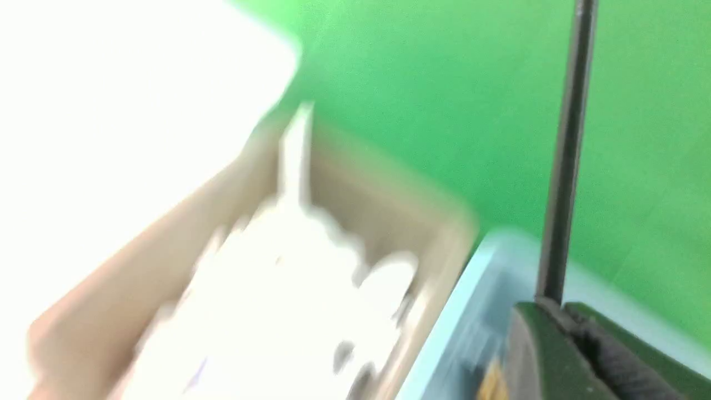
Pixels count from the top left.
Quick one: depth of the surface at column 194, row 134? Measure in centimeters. I'd say 40.9 cm.
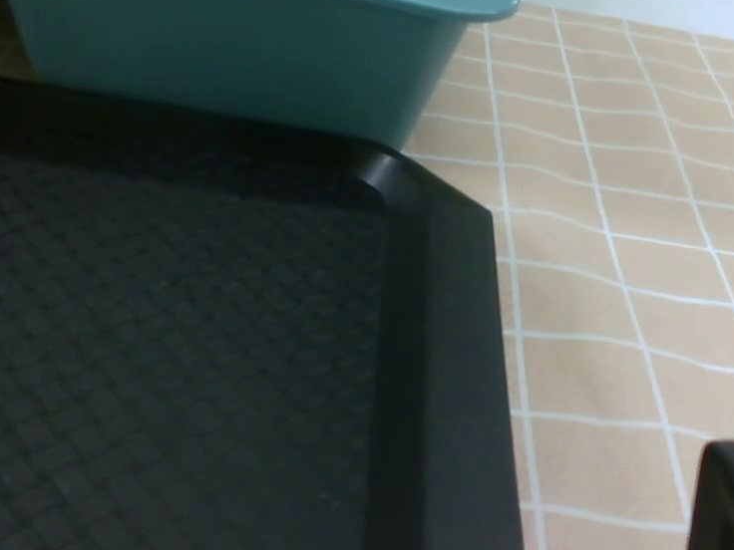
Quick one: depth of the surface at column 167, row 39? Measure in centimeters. I'd say 39.6 cm.
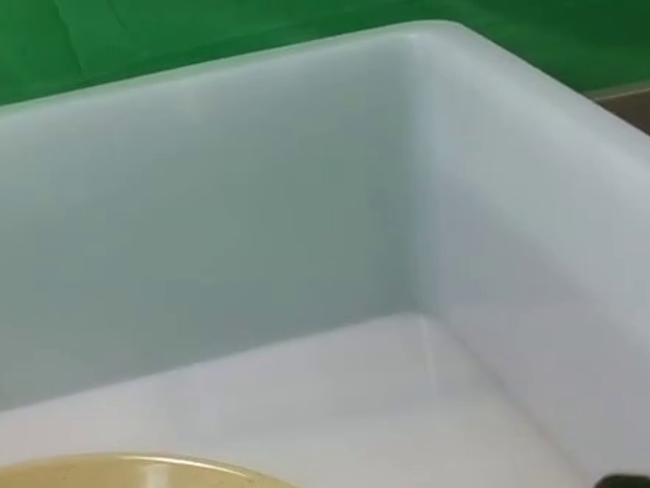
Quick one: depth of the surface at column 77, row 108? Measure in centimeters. I'd say 60.8 cm.
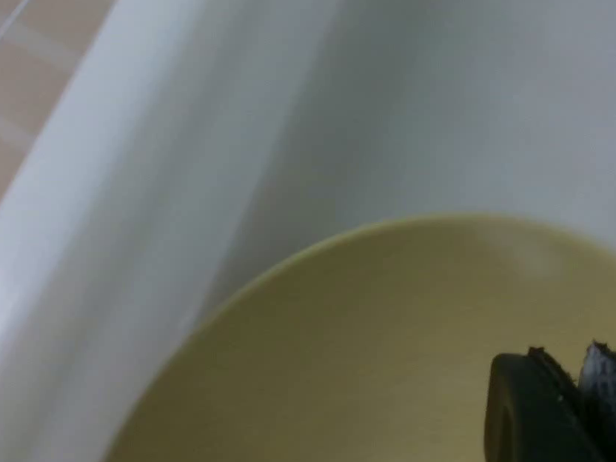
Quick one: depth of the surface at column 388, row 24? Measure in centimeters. I'd say 29.7 cm.
